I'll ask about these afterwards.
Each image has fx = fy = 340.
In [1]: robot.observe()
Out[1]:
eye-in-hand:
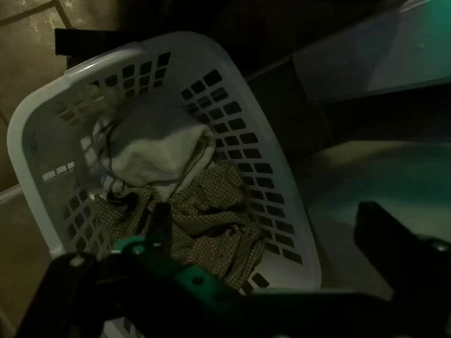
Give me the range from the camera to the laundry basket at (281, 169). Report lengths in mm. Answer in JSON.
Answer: {"result_mm": 655}
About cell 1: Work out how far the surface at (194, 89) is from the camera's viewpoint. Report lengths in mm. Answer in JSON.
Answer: {"result_mm": 733}
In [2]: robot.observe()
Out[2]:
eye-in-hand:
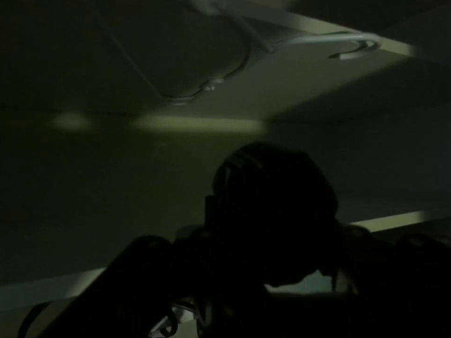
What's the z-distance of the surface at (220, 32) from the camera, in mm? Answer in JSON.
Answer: {"result_mm": 285}
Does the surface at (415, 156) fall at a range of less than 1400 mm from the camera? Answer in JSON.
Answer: {"result": true}
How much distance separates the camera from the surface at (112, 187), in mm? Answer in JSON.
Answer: {"result_mm": 579}
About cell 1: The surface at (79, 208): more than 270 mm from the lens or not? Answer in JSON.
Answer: {"result": true}
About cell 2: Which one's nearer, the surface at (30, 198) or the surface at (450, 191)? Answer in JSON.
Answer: {"result": "surface at (30, 198)"}
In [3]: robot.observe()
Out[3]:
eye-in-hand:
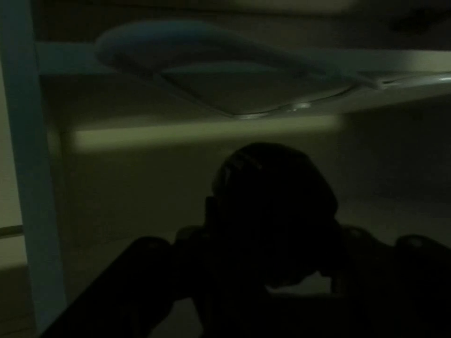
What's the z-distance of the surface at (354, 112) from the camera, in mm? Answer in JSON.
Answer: {"result_mm": 689}
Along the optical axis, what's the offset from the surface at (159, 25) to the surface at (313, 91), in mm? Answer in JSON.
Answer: {"result_mm": 176}
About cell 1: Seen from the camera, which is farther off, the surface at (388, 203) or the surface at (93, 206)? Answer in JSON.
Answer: {"result": "surface at (93, 206)"}
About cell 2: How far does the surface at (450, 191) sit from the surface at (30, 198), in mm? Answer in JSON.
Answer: {"result_mm": 709}
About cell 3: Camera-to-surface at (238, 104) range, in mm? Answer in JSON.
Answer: {"result_mm": 318}
